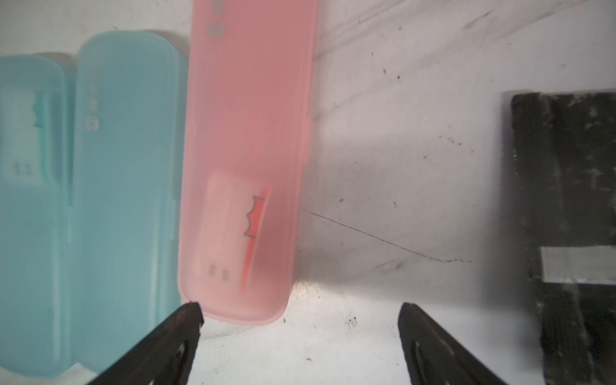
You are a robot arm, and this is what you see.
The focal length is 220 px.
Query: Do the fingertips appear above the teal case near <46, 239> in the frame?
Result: no
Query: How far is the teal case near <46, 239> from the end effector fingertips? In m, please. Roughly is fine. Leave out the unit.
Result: 0.19
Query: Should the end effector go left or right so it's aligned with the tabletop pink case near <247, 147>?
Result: left
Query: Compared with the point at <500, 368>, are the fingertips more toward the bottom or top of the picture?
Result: top
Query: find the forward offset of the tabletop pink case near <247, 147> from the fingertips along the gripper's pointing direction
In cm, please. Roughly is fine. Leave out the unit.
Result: 7
